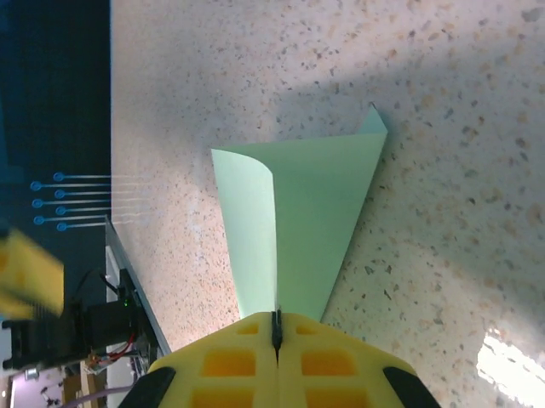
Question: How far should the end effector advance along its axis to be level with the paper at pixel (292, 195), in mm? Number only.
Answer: 39

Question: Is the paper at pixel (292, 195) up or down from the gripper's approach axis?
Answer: up

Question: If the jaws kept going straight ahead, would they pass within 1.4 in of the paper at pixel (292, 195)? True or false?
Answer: True.

